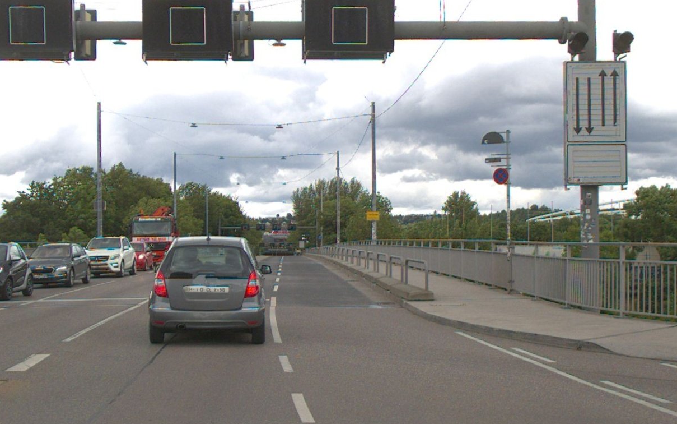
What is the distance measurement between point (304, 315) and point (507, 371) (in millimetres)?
7765

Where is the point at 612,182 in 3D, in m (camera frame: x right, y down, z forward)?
(5.54, -0.56, 18.59)

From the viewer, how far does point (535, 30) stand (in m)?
18.8

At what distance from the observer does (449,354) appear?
42.2 feet

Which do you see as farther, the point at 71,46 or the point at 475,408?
the point at 71,46

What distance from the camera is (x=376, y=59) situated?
755 inches

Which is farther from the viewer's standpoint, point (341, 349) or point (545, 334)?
point (545, 334)

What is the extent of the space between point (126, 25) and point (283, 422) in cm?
1230

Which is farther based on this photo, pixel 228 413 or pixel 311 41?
pixel 311 41

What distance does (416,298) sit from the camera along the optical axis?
72.5 ft

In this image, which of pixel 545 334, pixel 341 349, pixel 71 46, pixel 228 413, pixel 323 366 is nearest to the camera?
pixel 228 413

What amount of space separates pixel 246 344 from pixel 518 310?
6739 mm

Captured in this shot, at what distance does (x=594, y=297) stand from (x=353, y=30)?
691 centimetres

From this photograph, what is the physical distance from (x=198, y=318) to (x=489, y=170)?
12687 millimetres

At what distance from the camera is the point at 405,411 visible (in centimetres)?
857

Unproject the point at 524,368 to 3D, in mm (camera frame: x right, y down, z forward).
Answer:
(2392, 1911, 11657)

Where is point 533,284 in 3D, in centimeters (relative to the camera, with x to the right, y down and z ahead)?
(468, 165, 2186)

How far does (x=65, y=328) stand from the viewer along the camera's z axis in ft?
51.9

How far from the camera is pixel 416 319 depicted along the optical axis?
18240mm

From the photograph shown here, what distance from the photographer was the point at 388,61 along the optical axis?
1917 centimetres

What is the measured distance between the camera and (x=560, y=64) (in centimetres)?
1860

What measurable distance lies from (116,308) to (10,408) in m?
12.6

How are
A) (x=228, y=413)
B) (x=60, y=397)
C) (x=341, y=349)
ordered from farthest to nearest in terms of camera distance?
(x=341, y=349) > (x=60, y=397) > (x=228, y=413)
